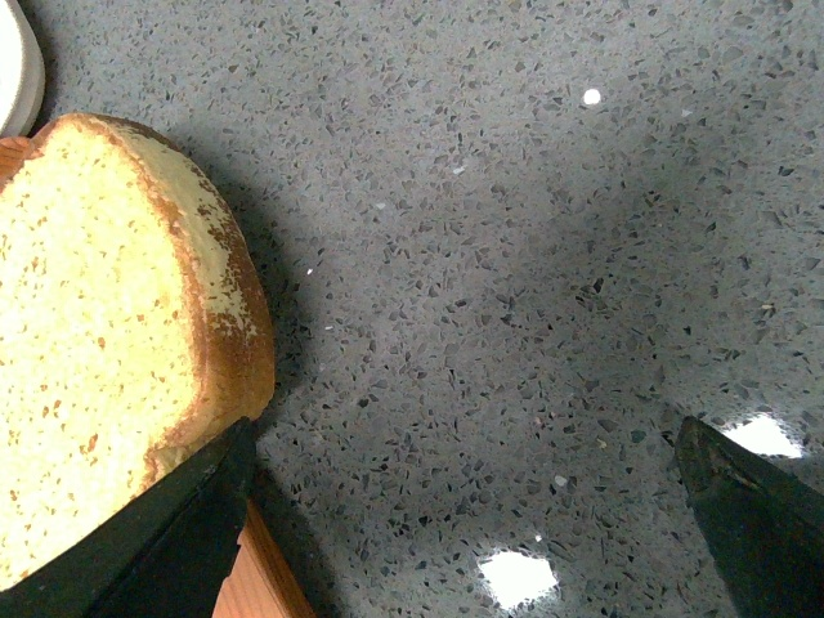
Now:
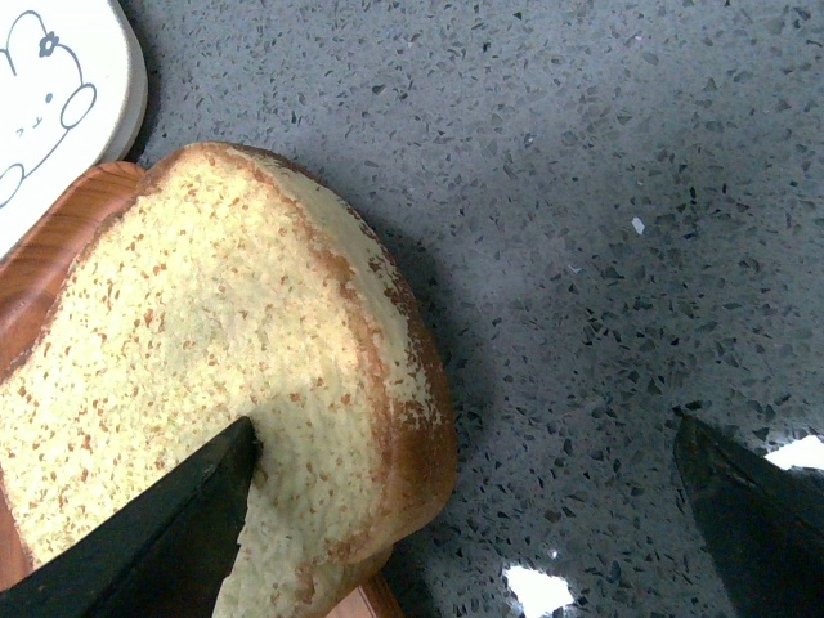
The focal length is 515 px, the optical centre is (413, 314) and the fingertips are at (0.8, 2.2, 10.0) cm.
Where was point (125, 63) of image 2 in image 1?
[20, 52]
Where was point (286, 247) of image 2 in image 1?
[132, 197]
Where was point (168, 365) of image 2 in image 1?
[49, 302]
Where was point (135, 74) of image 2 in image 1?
[30, 61]
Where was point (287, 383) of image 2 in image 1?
[135, 307]
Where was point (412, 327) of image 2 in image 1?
[234, 259]
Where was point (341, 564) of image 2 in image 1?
[177, 447]
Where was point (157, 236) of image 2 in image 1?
[40, 194]
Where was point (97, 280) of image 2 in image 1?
out of view
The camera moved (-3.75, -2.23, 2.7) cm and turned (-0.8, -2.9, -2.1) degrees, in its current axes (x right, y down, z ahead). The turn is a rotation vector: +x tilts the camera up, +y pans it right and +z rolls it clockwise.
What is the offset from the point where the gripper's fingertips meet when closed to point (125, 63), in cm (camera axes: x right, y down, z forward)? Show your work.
Same point in image 1: (20, 52)
Lens distortion: small
With the camera's turn undone = (20, 52) rotated by (0.8, 2.9, 2.1) degrees = (67, 39)
Shift in x = 67 - 125 = -58 px
Pixels from centre = 67 - 413 = -346 px
Depth = (focal length * move right - pixels from centre * move ahead) / shift = (515 * (-3.75) - (-346) * 2.7) / (-58) = (-1931.25 - (-934.2)) / (-58) = -997.05 / (-58) = 17.2 cm
Right of the camera: about -9.8 cm
Down from the camera: about -8.5 cm
Offset = (right, down, depth) - fingertips = (-9.8, -8.5, 17.2) - (0.8, 2.2, 10.0) = (-10.6, -10.7, 7.2) cm
Between the fingers? no
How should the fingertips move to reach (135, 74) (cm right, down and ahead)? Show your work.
Same point in image 1: (30, 61)
Lens distortion: small
With the camera's turn undone = (30, 61) rotated by (0.8, 2.9, 2.1) degrees = (76, 48)
Shift in x = 76 - 135 = -59 px
Pixels from centre = 76 - 413 = -337 px
Depth = (focal length * move right - pixels from centre * move ahead) / shift = (515 * (-3.75) - (-337) * 2.7) / (-59) = (-1931.25 - (-909.9)) / (-59) = -1021.35 / (-59) = 17.3 cm
Right of the camera: about -9.5 cm
Down from the camera: about -8.2 cm
Offset = (right, down, depth) - fingertips = (-9.5, -8.2, 17.3) - (0.8, 2.2, 10.0) = (-10.3, -10.4, 7.3) cm
Between the fingers? no
